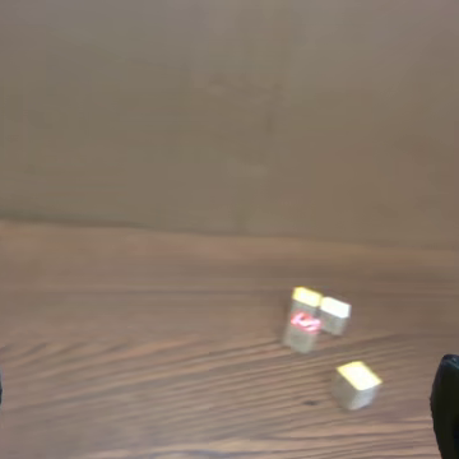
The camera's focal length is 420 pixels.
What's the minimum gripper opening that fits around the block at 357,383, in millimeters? 45mm
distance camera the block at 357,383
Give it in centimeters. 39.1cm
